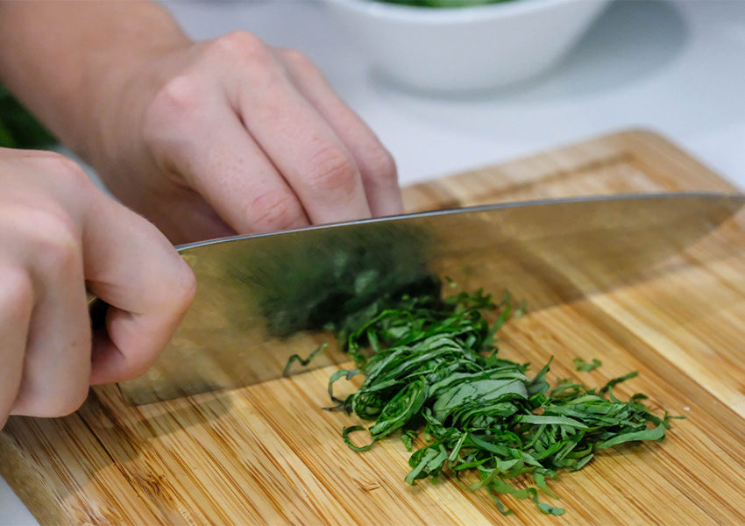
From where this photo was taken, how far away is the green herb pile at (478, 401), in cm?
That's 39.8 cm.
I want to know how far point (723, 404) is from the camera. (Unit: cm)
I'd estimate 42.3 cm.
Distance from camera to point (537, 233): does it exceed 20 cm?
Yes.
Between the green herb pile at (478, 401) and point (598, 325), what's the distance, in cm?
roughly 8.1 cm
